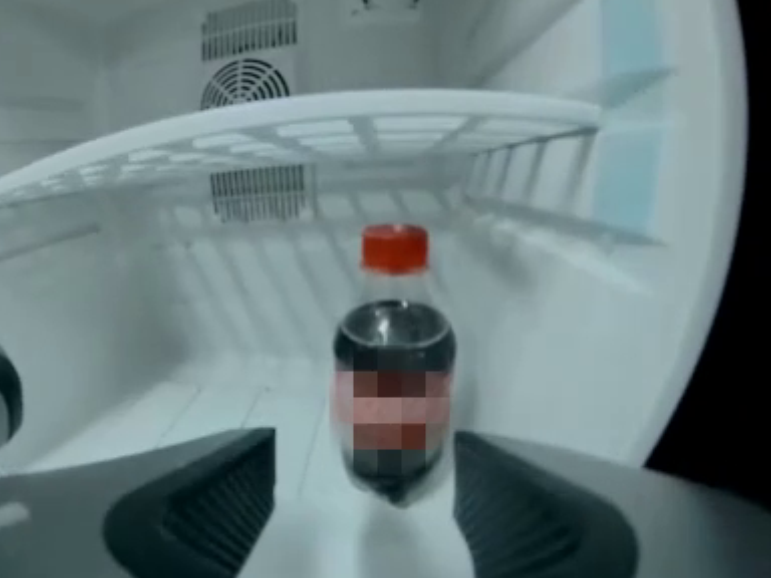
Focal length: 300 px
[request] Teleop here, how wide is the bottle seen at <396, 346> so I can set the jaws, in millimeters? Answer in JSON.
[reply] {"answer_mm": 52}
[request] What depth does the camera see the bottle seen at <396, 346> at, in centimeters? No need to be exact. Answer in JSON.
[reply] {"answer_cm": 13}
